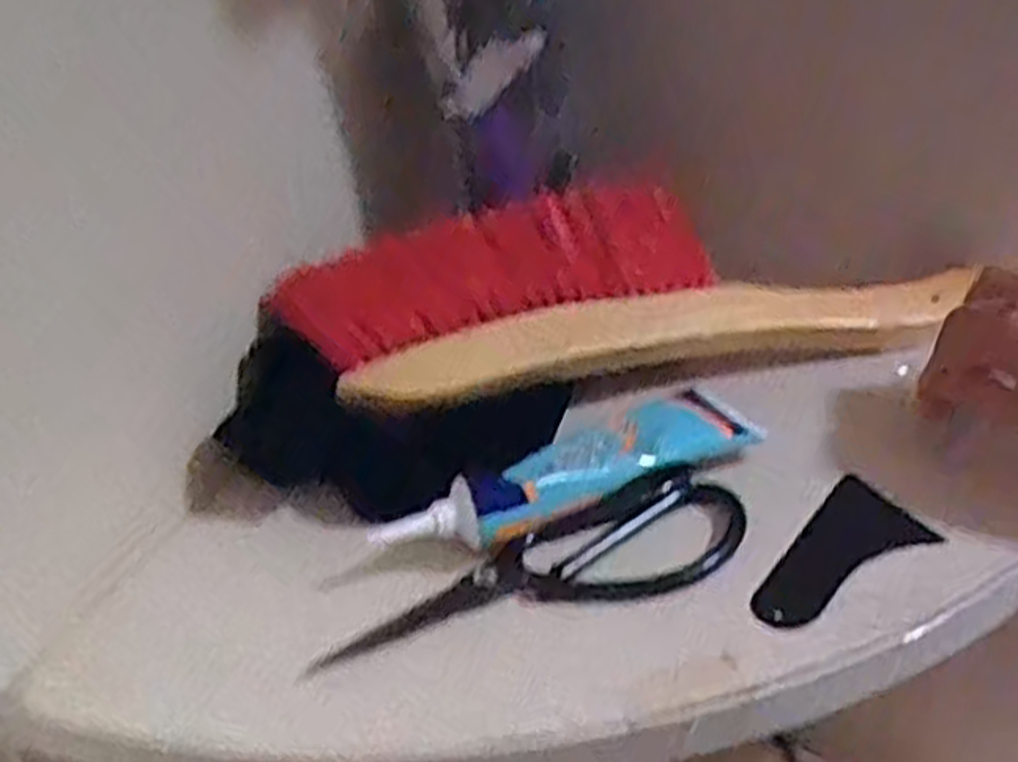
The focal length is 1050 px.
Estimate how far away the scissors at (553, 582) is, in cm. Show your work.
Edges: (306, 675), (710, 483)
Physical span across the line of sight ≈ 18.6 cm
Span in pixels = √((710 - 306)² + (675 - 483)²) = 447 px
Distance = focal length · physical span / span in pixels = 1050 · 18.6 / 447 = 43.7 cm
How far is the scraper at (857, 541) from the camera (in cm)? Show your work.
Edges: (875, 489), (770, 627)
Physical span across the line of sight ≈ 7.2 cm
Span in pixels = √((875 - 770)² + (627 - 489)²) = 173 px
Distance = focal length · physical span / span in pixels = 1050 · 7.2 / 173 = 43.7 cm
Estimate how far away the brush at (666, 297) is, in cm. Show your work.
Edges: (316, 352), (980, 270)
Physical span across the line of sight ≈ 34.7 cm
Span in pixels = √((980 - 316)² + (352 - 270)²) = 669 px
Distance = focal length · physical span / span in pixels = 1050 · 34.7 / 669 = 54.5 cm
